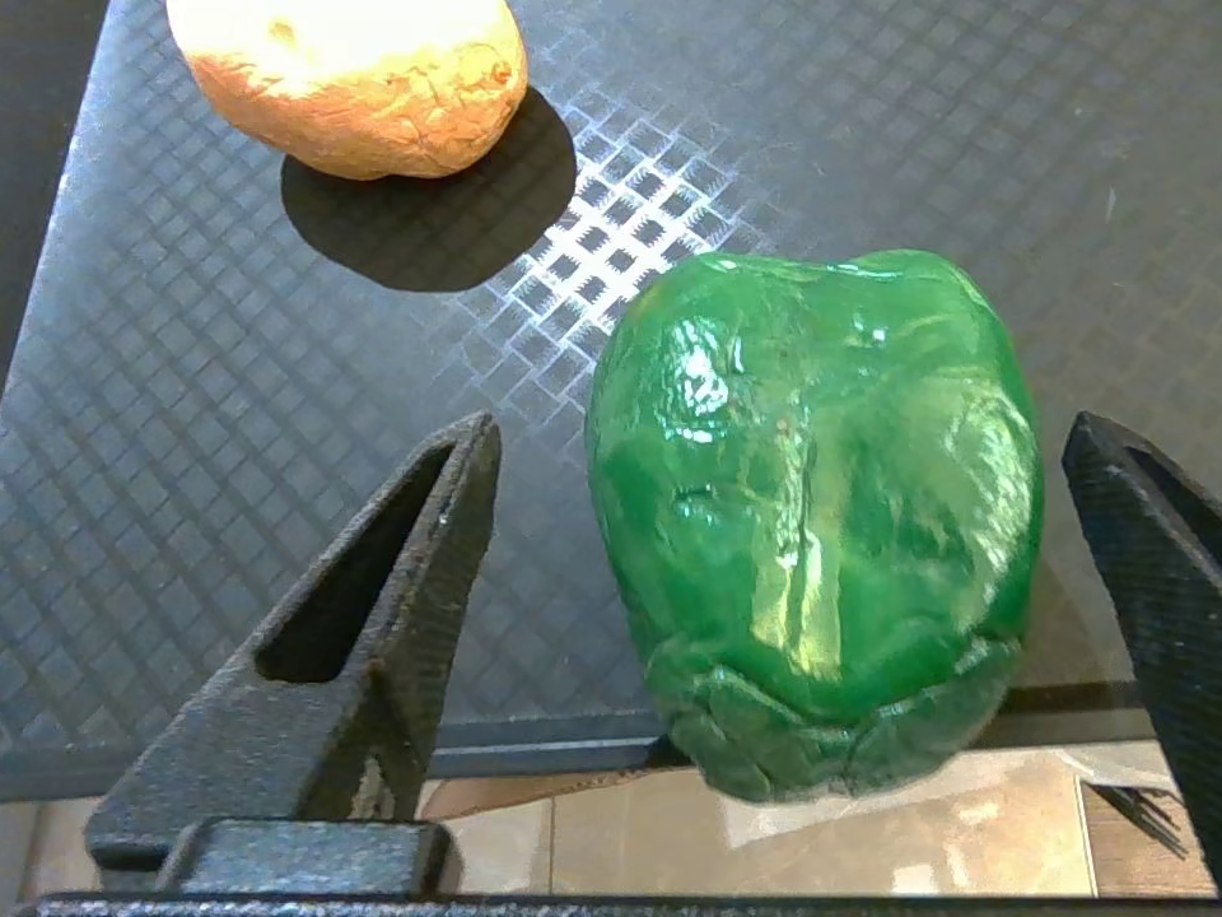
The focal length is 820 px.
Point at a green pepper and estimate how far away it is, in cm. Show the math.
Pixel: (816, 511)
Opposite edges: (796, 261), (842, 793)
Span in the image = √((842 − 796)² + (793 − 261)²) = 534 px
Physical span ≈ 8.3 cm
Depth = focal length × physical span / span in the image = 820 × 8.3 / 534 = 12.7 cm
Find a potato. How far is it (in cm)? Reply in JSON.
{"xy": [350, 78], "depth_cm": 19.7}
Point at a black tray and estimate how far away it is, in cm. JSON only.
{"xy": [218, 419], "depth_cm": 22.4}
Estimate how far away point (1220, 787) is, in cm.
8.9
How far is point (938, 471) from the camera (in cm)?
11.8
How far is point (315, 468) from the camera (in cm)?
21.2
